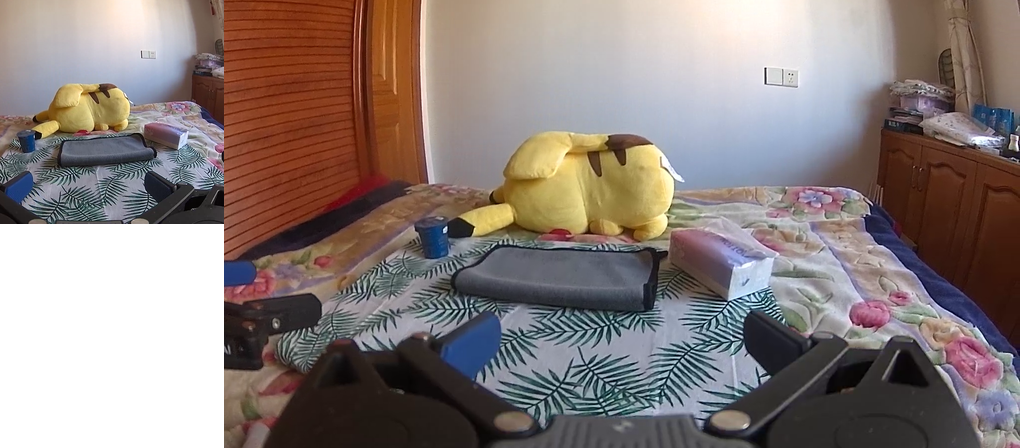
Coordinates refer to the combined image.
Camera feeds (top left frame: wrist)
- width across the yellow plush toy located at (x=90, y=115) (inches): 9
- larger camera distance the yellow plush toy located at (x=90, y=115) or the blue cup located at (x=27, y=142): yellow plush toy
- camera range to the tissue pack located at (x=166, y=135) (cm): 57
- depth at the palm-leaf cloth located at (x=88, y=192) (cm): 38
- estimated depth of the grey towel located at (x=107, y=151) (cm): 54
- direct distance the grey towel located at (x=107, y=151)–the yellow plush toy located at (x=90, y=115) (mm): 276
